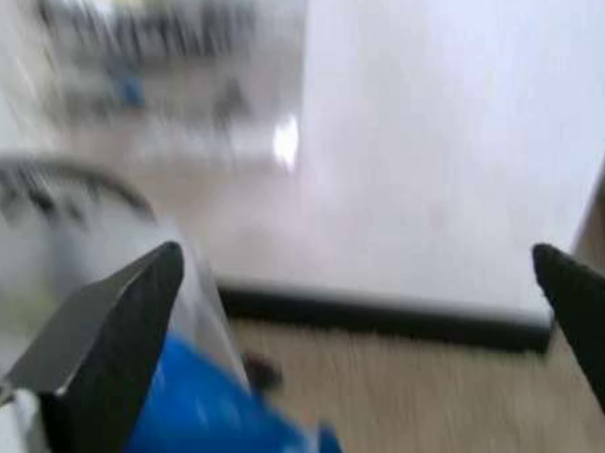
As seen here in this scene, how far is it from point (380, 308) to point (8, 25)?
1.585 ft

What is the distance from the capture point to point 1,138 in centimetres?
51.9

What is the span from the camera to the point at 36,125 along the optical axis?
1.550 ft

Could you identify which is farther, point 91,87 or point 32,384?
point 91,87

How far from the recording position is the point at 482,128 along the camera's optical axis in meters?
0.475

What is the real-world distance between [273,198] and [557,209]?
0.341m

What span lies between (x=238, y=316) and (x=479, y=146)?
1.139 feet

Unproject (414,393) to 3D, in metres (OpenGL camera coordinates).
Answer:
(0.143, -0.160, -0.538)

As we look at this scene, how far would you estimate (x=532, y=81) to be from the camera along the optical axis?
1.485 feet

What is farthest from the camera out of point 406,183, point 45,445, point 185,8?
point 406,183

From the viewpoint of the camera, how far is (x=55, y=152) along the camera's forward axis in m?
0.485

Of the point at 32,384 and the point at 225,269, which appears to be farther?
the point at 225,269

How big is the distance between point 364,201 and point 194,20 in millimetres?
240

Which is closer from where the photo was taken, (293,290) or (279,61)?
(279,61)

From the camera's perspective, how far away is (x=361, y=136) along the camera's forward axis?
1.601 feet

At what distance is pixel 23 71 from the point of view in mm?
450

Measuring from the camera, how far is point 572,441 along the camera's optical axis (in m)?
0.501

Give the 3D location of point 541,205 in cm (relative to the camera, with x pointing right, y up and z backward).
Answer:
(28.6, 1.9, -50.6)

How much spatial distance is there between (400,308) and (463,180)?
156 mm

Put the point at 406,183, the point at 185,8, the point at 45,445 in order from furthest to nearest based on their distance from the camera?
the point at 406,183 → the point at 185,8 → the point at 45,445

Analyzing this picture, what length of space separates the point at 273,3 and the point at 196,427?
0.329 m

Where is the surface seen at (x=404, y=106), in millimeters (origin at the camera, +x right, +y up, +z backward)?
(113, 98, -472)

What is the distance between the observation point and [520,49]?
441mm
